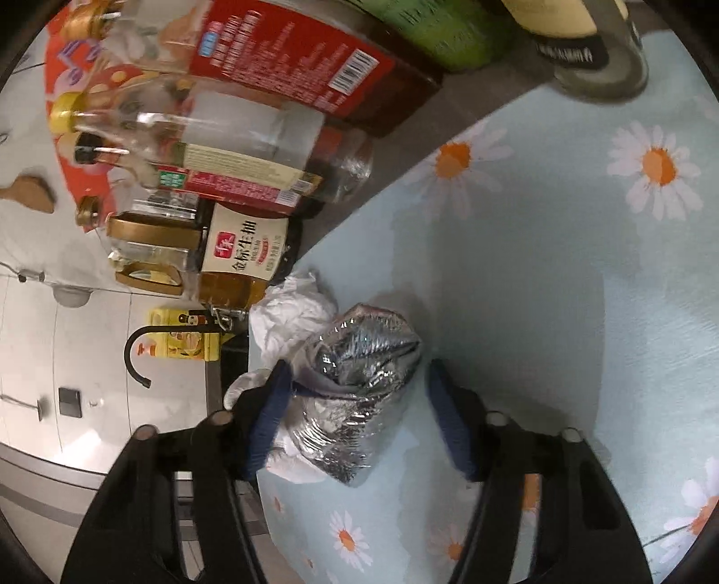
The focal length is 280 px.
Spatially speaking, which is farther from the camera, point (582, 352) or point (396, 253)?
point (396, 253)

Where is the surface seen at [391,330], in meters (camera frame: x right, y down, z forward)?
(0.016, 0.014, 0.122)

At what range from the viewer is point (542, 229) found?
8.5 centimetres

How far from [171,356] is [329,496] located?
69.8cm

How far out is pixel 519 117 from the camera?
0.292 ft

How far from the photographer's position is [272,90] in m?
0.124

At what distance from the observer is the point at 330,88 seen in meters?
0.128

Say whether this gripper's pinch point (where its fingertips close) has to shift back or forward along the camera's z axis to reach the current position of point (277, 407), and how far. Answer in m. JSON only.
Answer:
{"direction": "back", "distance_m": 0.031}

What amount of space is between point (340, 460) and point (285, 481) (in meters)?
0.210

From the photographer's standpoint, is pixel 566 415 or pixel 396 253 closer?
pixel 566 415

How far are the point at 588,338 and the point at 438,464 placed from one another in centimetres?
8.9

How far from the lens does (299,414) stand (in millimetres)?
125

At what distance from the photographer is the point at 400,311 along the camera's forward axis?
148 millimetres

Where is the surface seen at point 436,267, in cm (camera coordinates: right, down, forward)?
(3.9, -1.5, 12.9)

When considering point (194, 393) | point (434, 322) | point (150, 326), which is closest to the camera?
point (434, 322)

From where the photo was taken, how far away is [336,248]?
8.37 inches

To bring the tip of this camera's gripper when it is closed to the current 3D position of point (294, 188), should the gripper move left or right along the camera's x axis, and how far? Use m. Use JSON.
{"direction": "left", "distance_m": 0.044}

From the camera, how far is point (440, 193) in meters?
0.130

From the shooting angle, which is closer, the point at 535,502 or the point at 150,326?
the point at 535,502

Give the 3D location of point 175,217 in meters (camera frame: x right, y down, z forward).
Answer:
(-0.171, -0.076, 0.212)

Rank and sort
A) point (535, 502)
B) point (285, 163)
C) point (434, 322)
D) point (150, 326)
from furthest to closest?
point (150, 326)
point (285, 163)
point (434, 322)
point (535, 502)

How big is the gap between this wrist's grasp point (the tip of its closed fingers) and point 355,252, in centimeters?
9.1

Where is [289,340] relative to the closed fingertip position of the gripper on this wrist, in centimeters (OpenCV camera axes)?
(-5.0, -0.6, 6.8)

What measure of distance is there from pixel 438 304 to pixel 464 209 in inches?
1.84

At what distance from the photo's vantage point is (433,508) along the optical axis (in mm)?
107

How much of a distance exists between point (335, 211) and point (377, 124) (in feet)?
0.271

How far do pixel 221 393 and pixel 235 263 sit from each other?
2.007 ft
